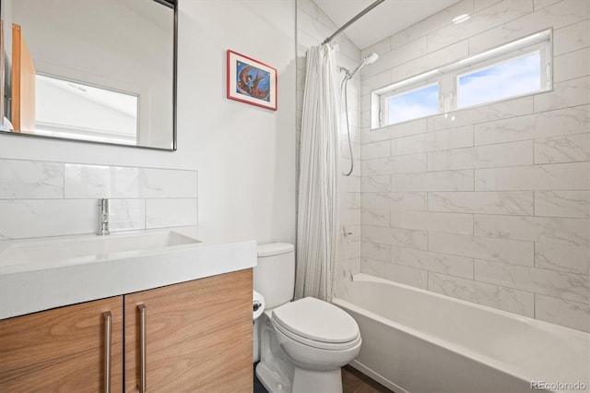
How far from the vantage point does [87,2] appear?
1.16 metres

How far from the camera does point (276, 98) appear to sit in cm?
185

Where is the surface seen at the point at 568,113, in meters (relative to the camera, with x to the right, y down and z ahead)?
(1.56, -0.48, 1.47)

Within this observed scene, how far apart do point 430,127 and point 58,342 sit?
2.32 metres

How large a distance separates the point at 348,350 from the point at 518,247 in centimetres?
131

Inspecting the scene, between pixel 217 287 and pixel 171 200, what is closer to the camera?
pixel 217 287

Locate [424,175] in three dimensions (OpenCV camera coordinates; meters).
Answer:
(1.03, -0.17, 2.05)

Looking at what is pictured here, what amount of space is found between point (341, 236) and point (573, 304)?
1446 mm

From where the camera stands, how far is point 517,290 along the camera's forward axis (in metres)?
1.62

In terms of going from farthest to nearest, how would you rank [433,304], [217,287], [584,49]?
[433,304]
[584,49]
[217,287]

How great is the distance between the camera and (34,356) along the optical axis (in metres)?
0.59

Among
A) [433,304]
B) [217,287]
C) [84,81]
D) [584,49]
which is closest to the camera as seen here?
[217,287]

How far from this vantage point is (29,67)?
1.04 meters

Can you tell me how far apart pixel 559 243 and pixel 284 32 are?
2239 millimetres

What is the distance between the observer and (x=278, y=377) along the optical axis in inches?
58.6

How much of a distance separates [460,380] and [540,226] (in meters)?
1.03

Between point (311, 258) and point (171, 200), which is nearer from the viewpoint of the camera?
point (171, 200)

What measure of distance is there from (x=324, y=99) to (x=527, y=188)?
4.64 feet

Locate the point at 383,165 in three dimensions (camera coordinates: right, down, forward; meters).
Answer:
(0.79, -0.28, 2.31)

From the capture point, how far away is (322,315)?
141 centimetres

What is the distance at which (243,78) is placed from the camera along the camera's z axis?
5.47ft

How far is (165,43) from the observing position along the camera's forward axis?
53.6 inches

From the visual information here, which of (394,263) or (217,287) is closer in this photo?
(217,287)
